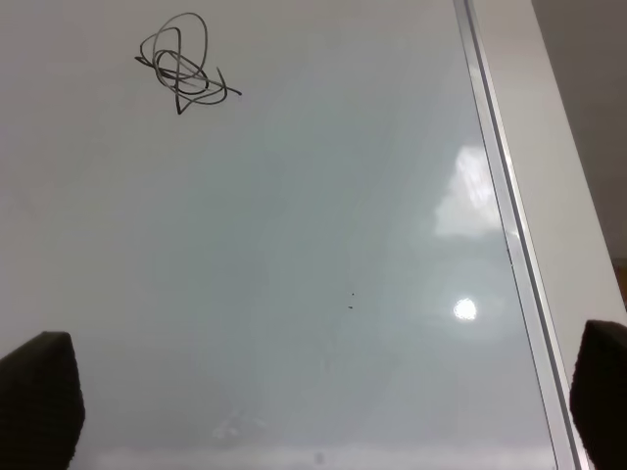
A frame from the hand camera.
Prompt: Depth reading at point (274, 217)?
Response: About 426 millimeters.

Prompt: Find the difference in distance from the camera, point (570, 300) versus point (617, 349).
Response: About 306 millimeters.

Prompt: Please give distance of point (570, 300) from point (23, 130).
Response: About 416 millimeters.

